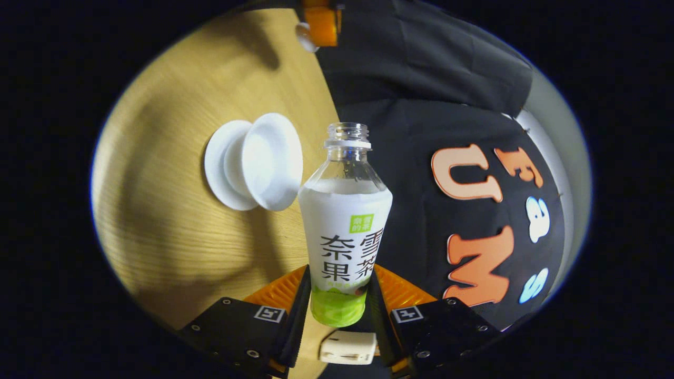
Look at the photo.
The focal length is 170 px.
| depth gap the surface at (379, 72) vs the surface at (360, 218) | 48.5 centimetres. |
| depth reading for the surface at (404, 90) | 68.5 centimetres. |
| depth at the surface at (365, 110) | 83.6 centimetres. |
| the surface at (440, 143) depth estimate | 63.7 centimetres. |
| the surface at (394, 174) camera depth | 63.5 centimetres. |
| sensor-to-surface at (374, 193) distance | 8.7 centimetres. |
